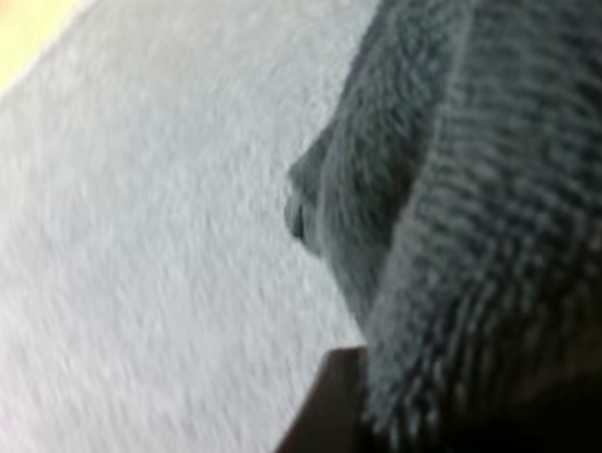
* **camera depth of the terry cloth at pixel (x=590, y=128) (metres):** 0.09
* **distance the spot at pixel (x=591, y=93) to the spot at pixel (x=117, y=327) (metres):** 0.22
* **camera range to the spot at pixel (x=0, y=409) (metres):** 0.33
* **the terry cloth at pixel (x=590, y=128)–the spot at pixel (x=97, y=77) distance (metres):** 0.23
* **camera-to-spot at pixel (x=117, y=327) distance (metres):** 0.29
